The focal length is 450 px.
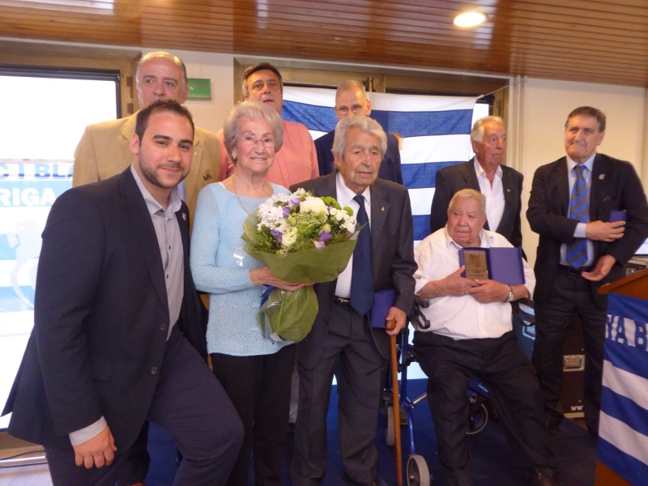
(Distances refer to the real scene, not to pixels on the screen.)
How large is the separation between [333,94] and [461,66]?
1333mm

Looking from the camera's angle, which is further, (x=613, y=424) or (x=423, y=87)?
(x=423, y=87)

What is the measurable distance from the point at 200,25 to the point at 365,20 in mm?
1217

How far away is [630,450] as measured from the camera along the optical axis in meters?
1.92

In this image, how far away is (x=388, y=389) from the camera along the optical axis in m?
3.15

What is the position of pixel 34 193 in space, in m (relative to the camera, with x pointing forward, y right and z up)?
(3.15, -2.01, 0.34)

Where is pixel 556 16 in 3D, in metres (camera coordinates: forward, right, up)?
(3.22, 1.65, 1.61)

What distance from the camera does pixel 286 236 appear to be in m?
1.63

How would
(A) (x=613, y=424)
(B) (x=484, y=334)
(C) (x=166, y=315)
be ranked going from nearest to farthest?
(C) (x=166, y=315), (A) (x=613, y=424), (B) (x=484, y=334)

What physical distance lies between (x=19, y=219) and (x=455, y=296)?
9.53ft

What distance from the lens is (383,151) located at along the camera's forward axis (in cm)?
230

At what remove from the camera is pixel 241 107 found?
194 centimetres

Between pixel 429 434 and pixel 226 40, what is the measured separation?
11.1 ft

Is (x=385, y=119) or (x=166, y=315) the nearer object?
(x=166, y=315)

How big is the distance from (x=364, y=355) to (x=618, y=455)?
118 cm

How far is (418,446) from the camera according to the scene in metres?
2.99

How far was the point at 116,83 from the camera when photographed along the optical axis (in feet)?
13.1

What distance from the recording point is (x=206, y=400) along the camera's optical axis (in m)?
1.75

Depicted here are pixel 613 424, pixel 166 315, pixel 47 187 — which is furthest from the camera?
pixel 47 187

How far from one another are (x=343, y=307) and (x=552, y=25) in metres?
2.74

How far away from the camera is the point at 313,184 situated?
7.55 ft

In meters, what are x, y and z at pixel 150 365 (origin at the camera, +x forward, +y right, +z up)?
(1.67, -0.64, -0.45)

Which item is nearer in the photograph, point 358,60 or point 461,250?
point 461,250
